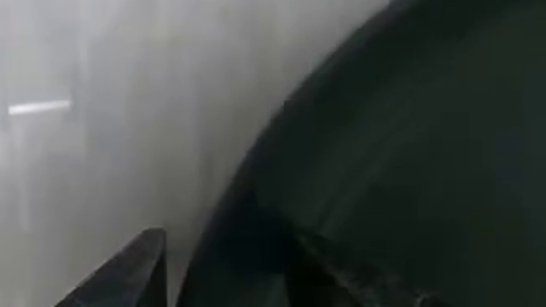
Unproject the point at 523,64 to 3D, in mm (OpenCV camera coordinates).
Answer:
(47, -17, 113)

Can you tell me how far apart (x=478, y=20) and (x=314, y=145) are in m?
0.039

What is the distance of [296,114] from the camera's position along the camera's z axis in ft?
0.363

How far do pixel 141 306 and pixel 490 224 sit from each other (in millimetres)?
74

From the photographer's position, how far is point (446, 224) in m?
0.112

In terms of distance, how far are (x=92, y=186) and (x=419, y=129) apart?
0.215 feet

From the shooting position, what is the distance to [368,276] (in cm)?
8.3

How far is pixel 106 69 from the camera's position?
10.6 cm

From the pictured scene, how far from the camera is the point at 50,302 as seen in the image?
4.23 inches

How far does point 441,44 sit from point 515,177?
0.030m

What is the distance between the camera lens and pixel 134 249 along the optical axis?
90 millimetres

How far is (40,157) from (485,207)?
0.292 ft

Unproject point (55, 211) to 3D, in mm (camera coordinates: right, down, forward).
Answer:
(-45, 12, 106)

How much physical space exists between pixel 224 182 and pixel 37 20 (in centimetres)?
5.0

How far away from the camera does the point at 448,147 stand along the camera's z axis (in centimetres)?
11.1

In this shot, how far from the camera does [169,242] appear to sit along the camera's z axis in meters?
0.113

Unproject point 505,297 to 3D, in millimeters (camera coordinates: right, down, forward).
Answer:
(46, 29, 117)

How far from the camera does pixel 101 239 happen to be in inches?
4.29
